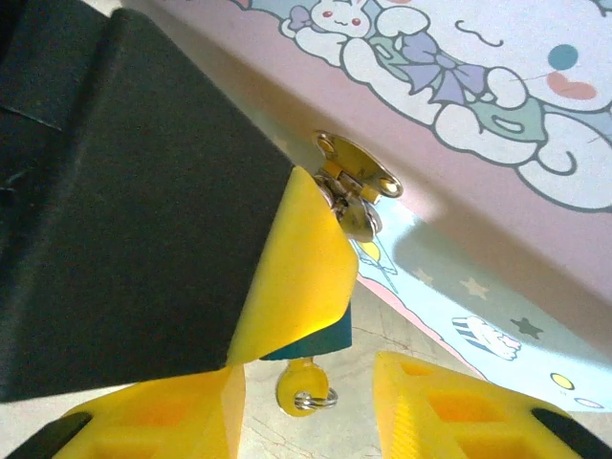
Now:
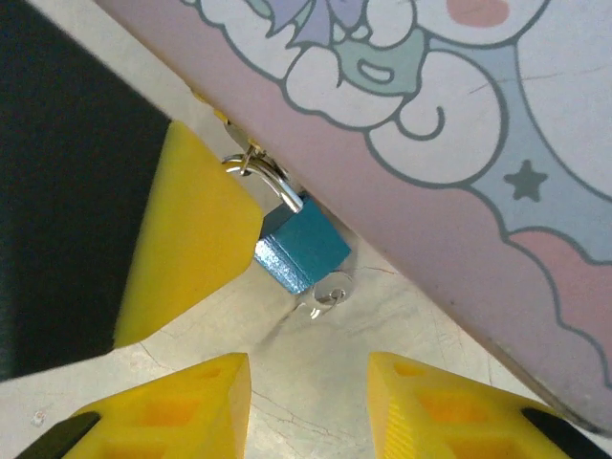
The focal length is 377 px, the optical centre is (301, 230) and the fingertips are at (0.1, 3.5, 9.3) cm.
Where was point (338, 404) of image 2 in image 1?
[322, 432]
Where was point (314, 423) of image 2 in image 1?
[301, 447]
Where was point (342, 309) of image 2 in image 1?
[330, 359]
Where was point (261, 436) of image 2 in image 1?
[258, 456]
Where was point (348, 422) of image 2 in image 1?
[329, 448]
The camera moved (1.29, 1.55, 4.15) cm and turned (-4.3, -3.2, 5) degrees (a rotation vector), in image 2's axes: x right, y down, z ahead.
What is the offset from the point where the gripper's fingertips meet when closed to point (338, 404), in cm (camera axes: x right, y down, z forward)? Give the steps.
In image 1: (322, 432)
Lens distortion: small
Corrected for the turn = (322, 432) rotated by (4.3, 3.2, -5) degrees = (358, 395)
Shift in x = 358 - 338 = 20 px
Pixels from centre = 358 - 301 = 57 px
Depth = (focal length × move right - pixels from centre × move ahead) / shift = (377 × 1.29 - 57 × 4.15) / 20 = (486.33 - 236.55) / 20 = 249.78 / 20 = 12.5 cm
Right of the camera = (x - centre x) × depth / focal length = (338 - 301) × 12.5 / 377 = 1.2 cm
Down from the camera = (y - centre y) × depth / focal length = (404 - 230) × 12.5 / 377 = 5.8 cm
From the fingertips = (right, down, depth) - fingertips = (1.2, 5.8, 12.5) - (0.1, 3.5, 9.3) = (1.1, 2.3, 3.2) cm
Between the fingers? no
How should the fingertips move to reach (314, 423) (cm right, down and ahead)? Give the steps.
In image 1: (301, 447)
Lens distortion: small
Corrected for the turn = (301, 447) rotated by (4.3, 3.2, -5) degrees = (339, 410)
Shift in x = 339 - 314 = 25 px
Pixels from centre = 339 - 301 = 38 px
Depth = (focal length × move right - pixels from centre × move ahead) / shift = (377 × 1.29 - 38 × 4.15) / 25 = (486.33 - 157.7) / 25 = 328.63 / 25 = 13.1 cm
Right of the camera = (x - centre x) × depth / focal length = (314 - 301) × 13.1 / 377 = 0.5 cm
Down from the camera = (y - centre y) × depth / focal length = (423 - 230) × 13.1 / 377 = 6.7 cm
From the fingertips = (right, down, depth) - fingertips = (0.5, 6.7, 13.1) - (0.1, 3.5, 9.3) = (0.4, 3.2, 3.8) cm
Between the fingers? no
